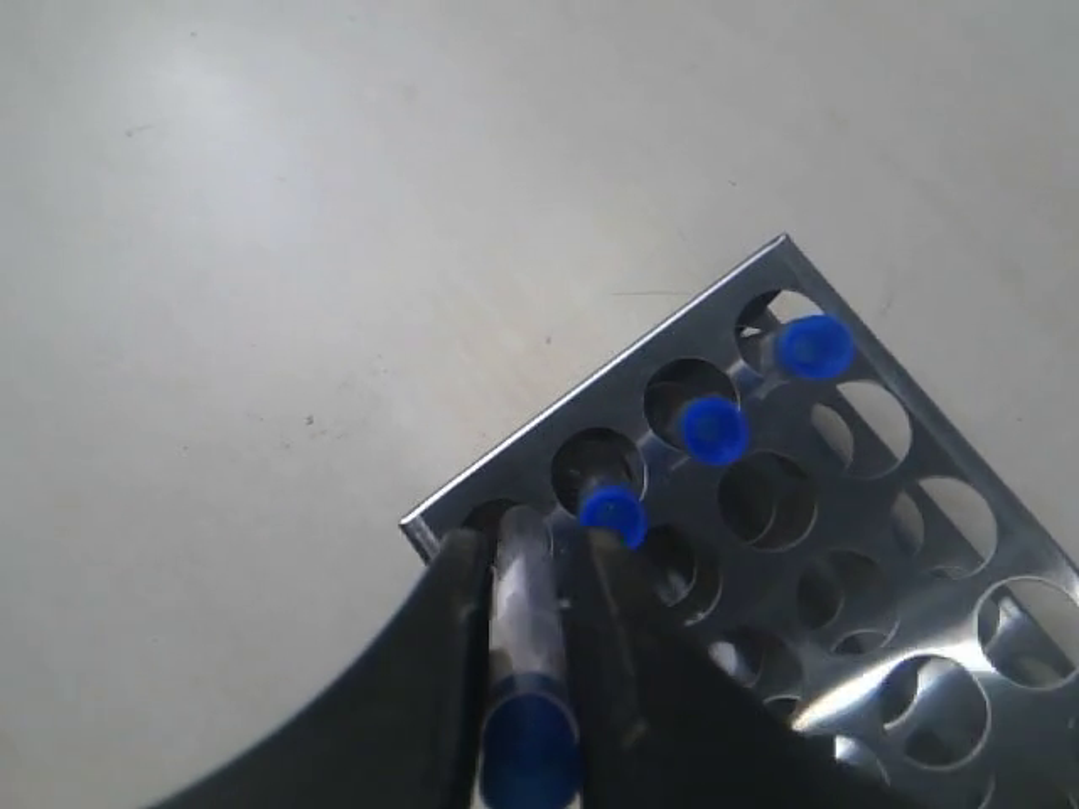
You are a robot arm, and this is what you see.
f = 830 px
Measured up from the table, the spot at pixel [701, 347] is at 8.1 cm.
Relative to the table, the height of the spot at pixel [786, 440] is 7.9 cm.
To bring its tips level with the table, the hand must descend 13.6 cm.
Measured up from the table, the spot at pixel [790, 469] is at 7.7 cm.
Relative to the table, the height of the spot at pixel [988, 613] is 7.5 cm.
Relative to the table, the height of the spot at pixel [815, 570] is 7.5 cm.
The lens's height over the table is 26.0 cm.
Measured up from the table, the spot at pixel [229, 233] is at 0.0 cm.
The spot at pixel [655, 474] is 8.1 cm above the table.
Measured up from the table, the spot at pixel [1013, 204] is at 0.0 cm.
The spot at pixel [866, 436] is 7.6 cm above the table.
